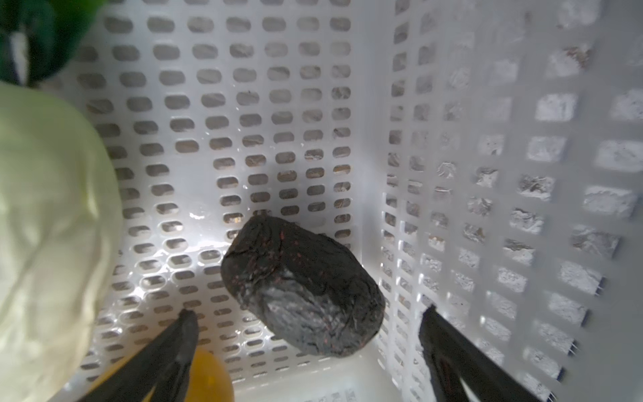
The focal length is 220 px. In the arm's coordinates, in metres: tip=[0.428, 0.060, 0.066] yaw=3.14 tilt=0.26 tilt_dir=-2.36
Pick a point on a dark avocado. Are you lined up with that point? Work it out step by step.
Dark avocado: pixel (302, 289)
Spot straight below the gripper: (305, 312)
Gap right in the image ~ 0.000 m
Gap up in the image ~ 0.010 m
Image right, in the arm's axes = (cos(yaw), sin(yaw)) = (cos(3.14), sin(3.14)) = (-1.000, 0.002)
Image up, in the arm's axes = (-sin(yaw), cos(yaw)) = (-0.002, -1.000)
Move = gap right * image right + gap up * image up = 0.000 * (-1.000, 0.002) + 0.010 * (-0.002, -1.000) = (0.000, -0.010) m
Goal = tip + move = (0.428, 0.060) + (0.000, -0.010) = (0.428, 0.050) m
Distance to move = sqrt(0.000**2 + (-0.010)**2) = 0.010 m
Lined up (within 0.02 m)? 0.010 < 0.02, so yes
